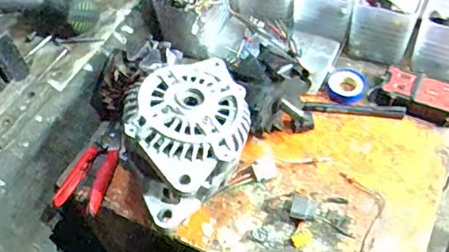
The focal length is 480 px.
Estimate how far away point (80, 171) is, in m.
0.60
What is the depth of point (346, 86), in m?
0.66
